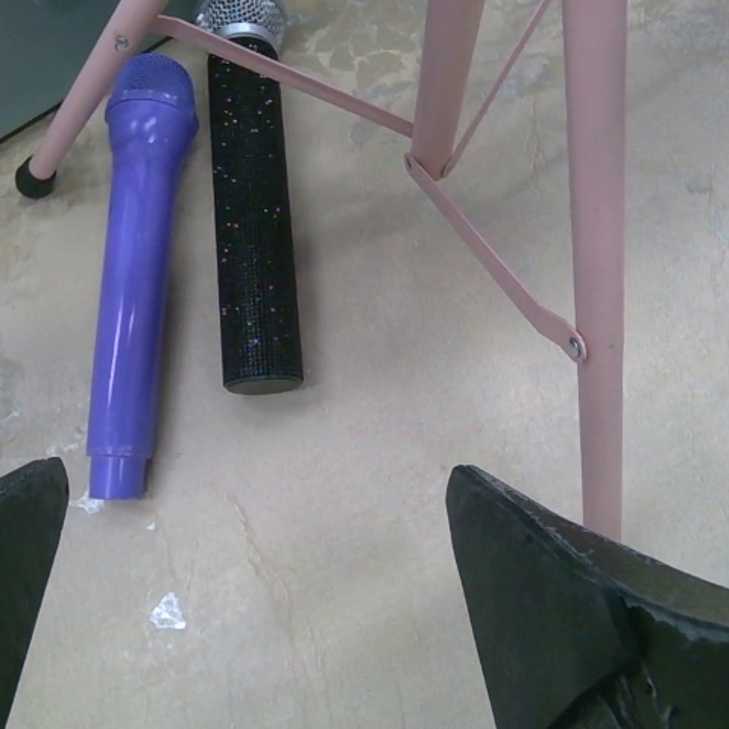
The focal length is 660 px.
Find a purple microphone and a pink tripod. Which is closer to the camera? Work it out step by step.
Purple microphone: pixel (152, 117), depth ≈ 33.6 cm
Pink tripod: pixel (585, 31), depth ≈ 15.0 cm
Compare the depths: 15.0 < 33.6
Closer to the camera: pink tripod
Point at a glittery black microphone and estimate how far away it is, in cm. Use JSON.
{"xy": [245, 113], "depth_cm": 33.8}
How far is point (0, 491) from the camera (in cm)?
11.7
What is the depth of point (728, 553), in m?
0.29
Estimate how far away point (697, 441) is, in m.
0.31
